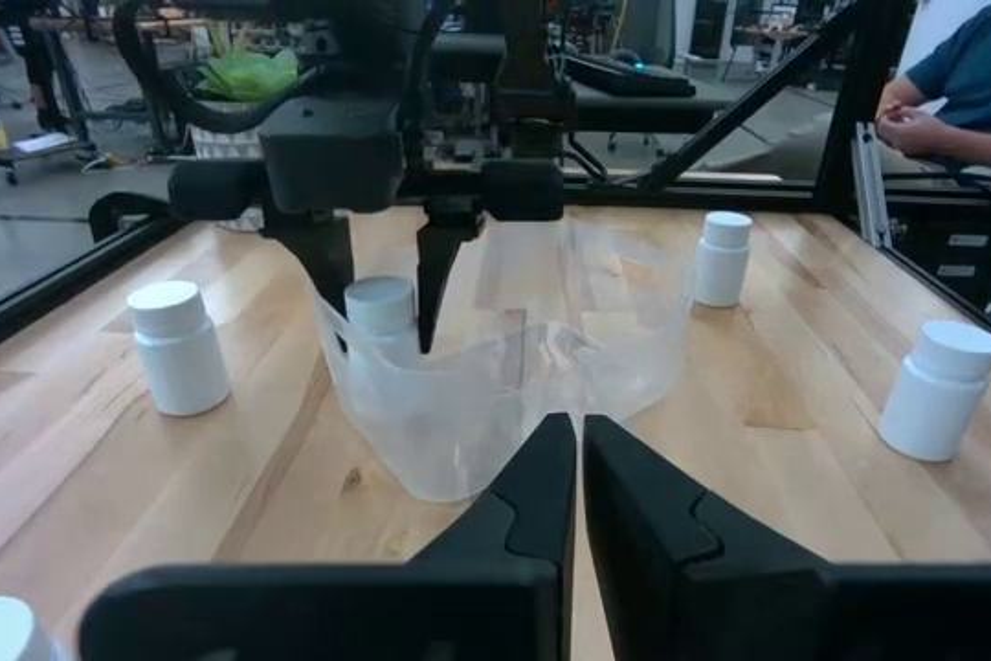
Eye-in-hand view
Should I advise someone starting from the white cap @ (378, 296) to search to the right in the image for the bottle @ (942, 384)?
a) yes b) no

a)

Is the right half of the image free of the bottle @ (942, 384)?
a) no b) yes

a)

